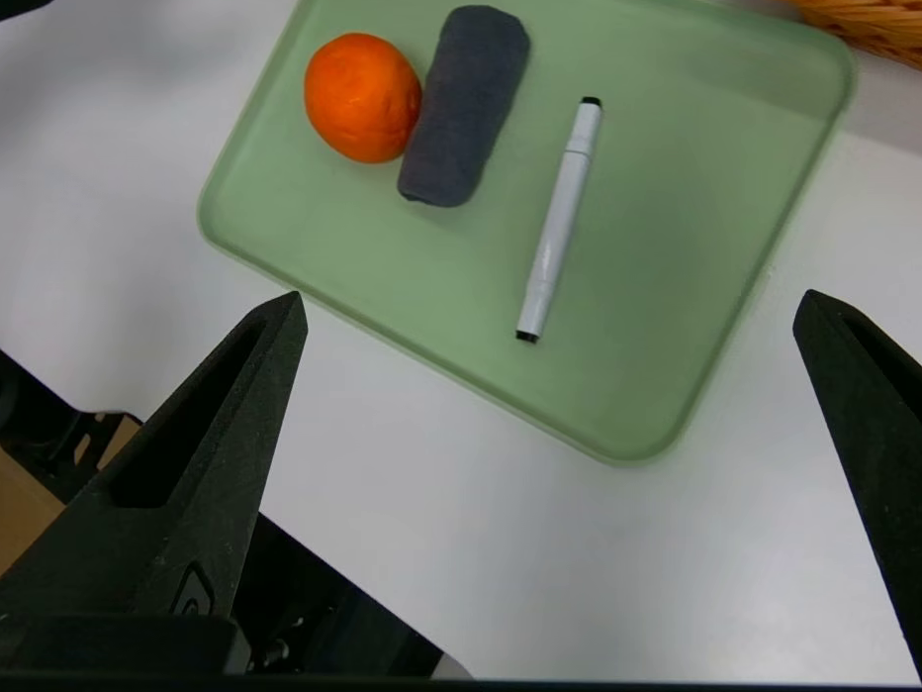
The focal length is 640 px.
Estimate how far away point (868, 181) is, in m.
0.343
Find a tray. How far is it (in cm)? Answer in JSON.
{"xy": [718, 81], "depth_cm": 37.5}
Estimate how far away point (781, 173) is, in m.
0.356
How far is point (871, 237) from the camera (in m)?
0.339
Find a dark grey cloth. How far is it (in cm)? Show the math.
Location: (485, 45)
Endpoints: (424, 95), (504, 120)
Apparent size = sqrt((504 - 424)^2 + (120 - 95)^2) = 84 px
Actual size ≈ 5.1 cm
Distance from the camera = focal length * actual size / apparent size = 640 * 5.1 / 84 = 38.9 cm
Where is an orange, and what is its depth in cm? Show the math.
Location: (362, 89)
Endpoints: (338, 151), (384, 40)
Apparent size = sqrt((384 - 338)^2 + (151 - 40)^2) = 120 px
Actual size ≈ 7.1 cm
Distance from the camera = focal length * actual size / apparent size = 640 * 7.1 / 120 = 37.9 cm
